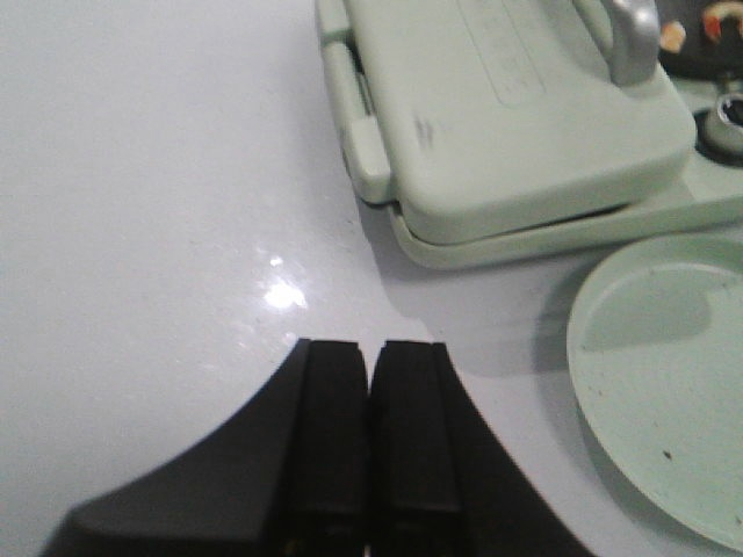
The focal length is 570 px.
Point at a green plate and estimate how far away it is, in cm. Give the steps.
Position in the image: (656, 318)
Edges: (655, 239), (655, 503)
Size in pixels = 503 − 239 = 264 px
Real size ≈ 16.0 cm
Depth = focal length × real size ÷ size in pixels = 570 × 16.0 ÷ 264 = 34.5 cm
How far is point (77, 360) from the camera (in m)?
0.36
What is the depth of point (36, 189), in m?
0.44
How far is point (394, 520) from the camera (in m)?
0.07
